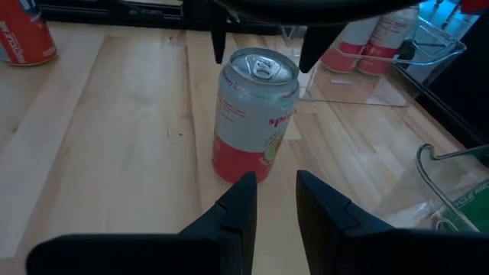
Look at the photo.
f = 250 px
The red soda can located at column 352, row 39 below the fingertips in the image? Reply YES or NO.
NO
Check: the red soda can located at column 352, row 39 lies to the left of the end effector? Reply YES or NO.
NO
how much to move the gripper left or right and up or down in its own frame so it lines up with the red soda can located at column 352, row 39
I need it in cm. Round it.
right: 16 / up: 7
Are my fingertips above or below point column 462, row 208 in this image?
above
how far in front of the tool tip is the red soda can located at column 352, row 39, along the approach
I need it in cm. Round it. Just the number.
33
